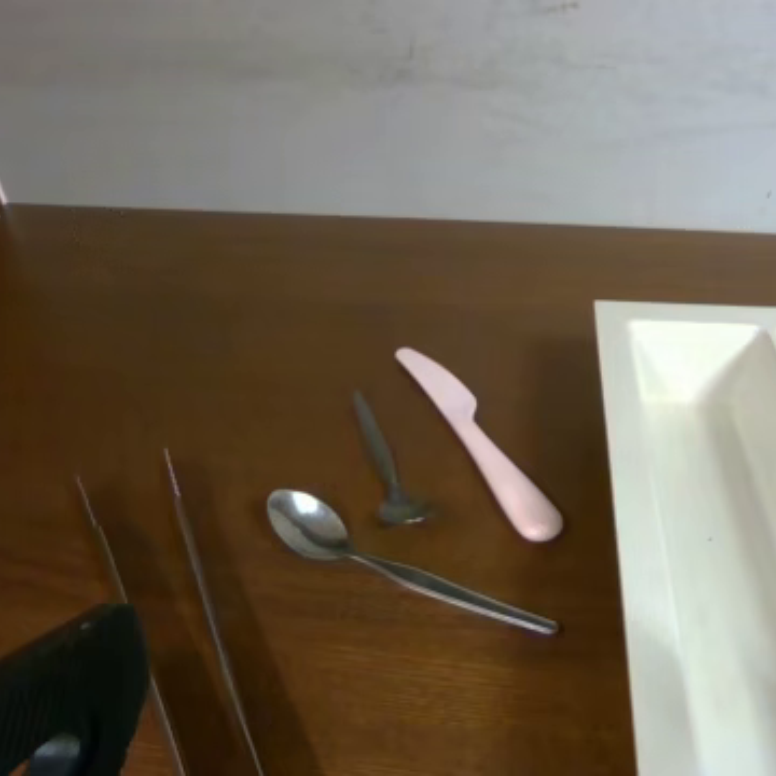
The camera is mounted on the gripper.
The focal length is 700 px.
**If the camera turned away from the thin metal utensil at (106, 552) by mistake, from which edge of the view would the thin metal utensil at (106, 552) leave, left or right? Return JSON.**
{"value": "left"}

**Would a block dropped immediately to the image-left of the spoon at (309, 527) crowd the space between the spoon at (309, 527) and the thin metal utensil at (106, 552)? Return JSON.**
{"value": "yes"}

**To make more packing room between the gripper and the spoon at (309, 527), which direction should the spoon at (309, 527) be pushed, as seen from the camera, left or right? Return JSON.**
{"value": "left"}

